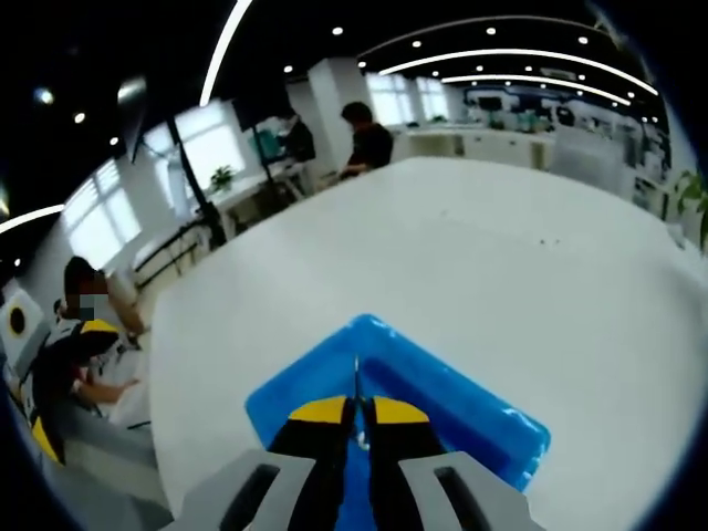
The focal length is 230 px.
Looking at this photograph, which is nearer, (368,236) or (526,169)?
(368,236)

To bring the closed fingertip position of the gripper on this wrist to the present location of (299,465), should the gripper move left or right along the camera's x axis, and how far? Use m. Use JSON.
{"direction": "left", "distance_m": 0.020}

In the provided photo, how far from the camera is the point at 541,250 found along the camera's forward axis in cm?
27.2

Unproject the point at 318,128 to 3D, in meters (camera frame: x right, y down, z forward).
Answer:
(-0.695, -2.746, 3.491)

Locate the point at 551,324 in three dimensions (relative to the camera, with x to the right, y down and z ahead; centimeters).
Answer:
(20.4, 4.4, 18.0)

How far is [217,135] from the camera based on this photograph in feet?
8.945

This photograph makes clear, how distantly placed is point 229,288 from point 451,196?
1.702ft

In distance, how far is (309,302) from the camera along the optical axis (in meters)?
0.306

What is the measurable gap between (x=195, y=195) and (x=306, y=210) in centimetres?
45.1

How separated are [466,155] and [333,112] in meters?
2.168

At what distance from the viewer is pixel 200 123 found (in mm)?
2457

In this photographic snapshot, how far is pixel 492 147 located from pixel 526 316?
2.403m

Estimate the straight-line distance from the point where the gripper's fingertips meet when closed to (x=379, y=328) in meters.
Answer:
0.056

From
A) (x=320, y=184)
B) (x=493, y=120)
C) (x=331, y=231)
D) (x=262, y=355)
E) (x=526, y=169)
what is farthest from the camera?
(x=493, y=120)

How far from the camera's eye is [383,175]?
78.6cm

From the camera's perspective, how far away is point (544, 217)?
13.42 inches

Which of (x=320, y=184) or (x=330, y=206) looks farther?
(x=320, y=184)

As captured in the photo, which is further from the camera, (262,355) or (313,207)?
(313,207)

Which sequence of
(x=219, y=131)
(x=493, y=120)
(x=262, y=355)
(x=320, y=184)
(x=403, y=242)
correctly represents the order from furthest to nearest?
(x=493, y=120) > (x=219, y=131) > (x=320, y=184) > (x=403, y=242) > (x=262, y=355)

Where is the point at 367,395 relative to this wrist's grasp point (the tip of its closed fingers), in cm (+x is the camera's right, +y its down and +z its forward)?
(0.5, 3.4, 5.7)

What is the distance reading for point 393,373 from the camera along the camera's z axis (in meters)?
0.188

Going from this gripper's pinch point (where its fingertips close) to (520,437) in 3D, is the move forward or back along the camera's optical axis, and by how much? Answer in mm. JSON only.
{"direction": "back", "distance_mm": 36}

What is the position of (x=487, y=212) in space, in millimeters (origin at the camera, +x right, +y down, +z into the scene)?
(256, -137, 396)

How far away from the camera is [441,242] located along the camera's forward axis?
0.346 metres

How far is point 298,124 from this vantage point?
1.907 meters

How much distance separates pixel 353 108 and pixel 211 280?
65.74 inches

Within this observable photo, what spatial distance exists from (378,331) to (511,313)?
15.3 cm
